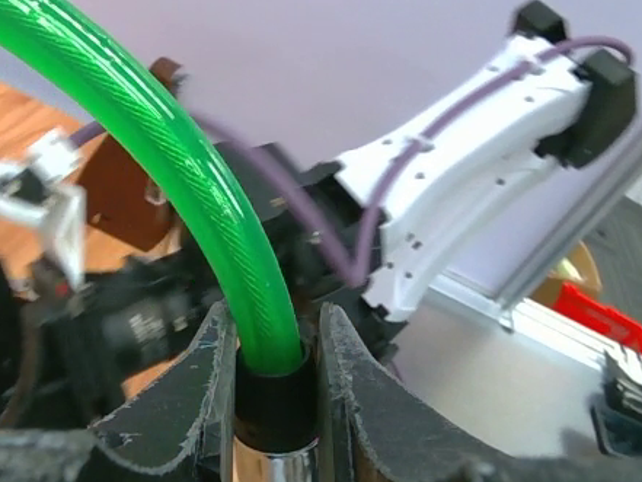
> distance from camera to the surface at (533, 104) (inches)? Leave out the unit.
16.8
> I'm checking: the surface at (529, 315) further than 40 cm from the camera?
yes
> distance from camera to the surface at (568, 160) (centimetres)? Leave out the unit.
49.9
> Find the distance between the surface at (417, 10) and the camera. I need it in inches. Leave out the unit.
28.8
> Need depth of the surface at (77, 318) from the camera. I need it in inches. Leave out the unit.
11.1
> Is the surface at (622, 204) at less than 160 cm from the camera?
no
